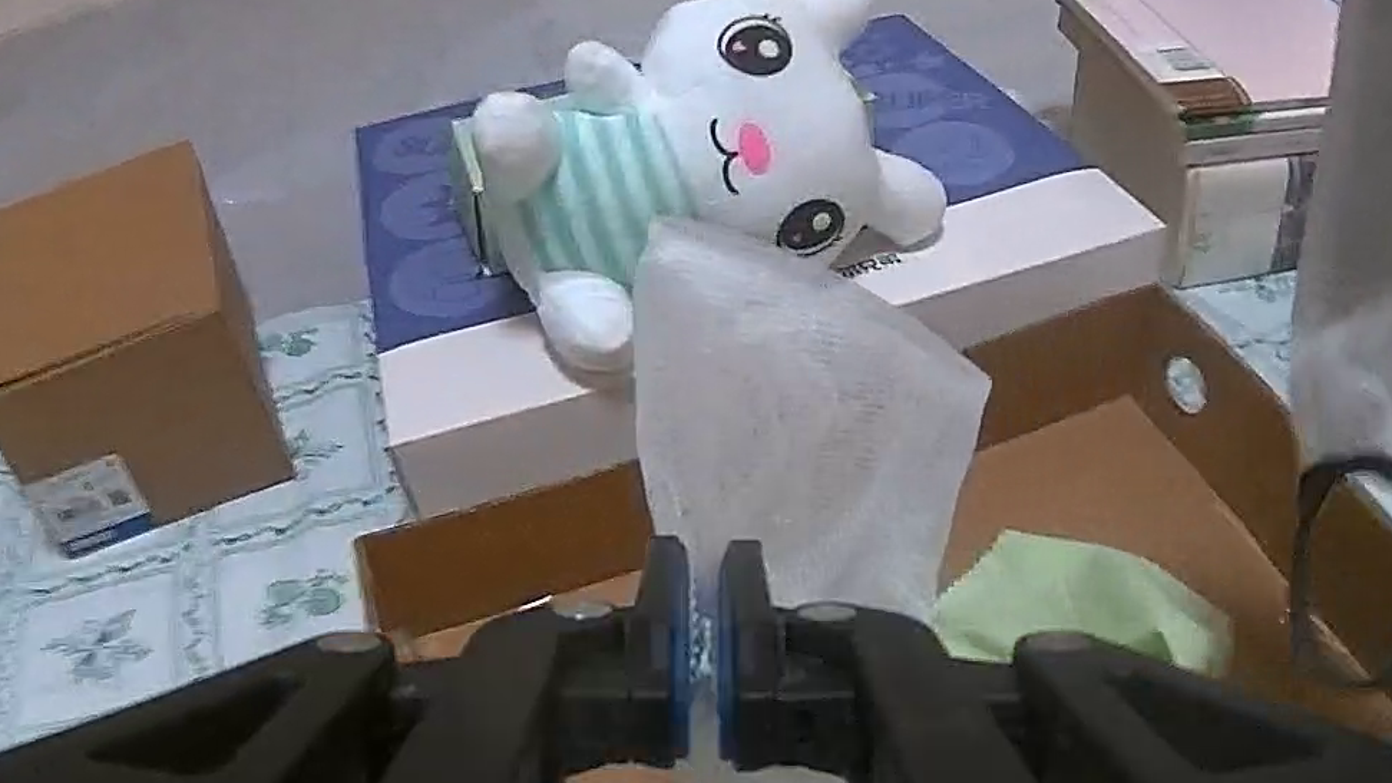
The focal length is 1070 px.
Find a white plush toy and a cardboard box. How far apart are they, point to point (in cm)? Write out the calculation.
White plush toy: at (743, 121), depth ≈ 40.1 cm
Cardboard box: at (1094, 438), depth ≈ 44.1 cm
Difference across the image ≈ 20.0 cm
Depth difference = 44.1 - 40.1 = 4.0 cm
Straight-line distance = √(difference across the image² + depth difference²) = √(20.0² + 4.0²) = 20.4 cm
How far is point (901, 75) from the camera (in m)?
0.60
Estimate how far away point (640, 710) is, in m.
0.10
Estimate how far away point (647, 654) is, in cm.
10.5
